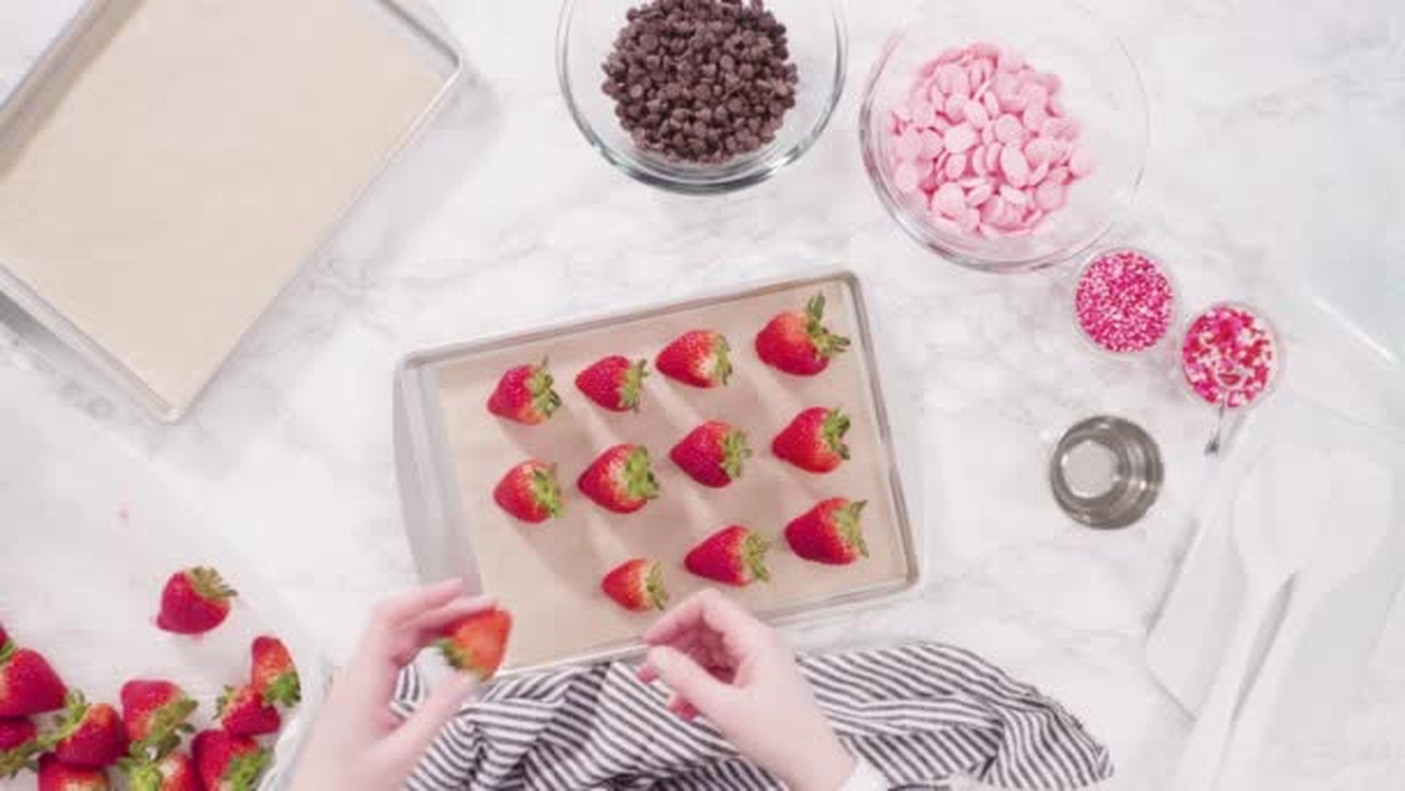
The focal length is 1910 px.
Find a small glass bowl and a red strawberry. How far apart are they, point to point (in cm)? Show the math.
Small glass bowl: at (1170, 320), depth ≈ 96.1 cm
Red strawberry: at (800, 341), depth ≈ 90.8 cm
Gap across the image ≈ 18.9 cm
Depth gap = 96.1 − 90.8 = 5.3 cm
Straight-line distance = √(gap across the image² + depth gap²) = √(18.9² + 5.3²) = 19.6 cm
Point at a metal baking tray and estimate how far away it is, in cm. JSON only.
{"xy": [682, 512], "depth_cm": 93.1}
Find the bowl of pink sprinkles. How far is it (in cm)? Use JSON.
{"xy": [1230, 355], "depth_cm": 95.7}
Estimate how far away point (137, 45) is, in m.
0.930
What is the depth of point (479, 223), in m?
0.961
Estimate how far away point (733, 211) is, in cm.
96.5
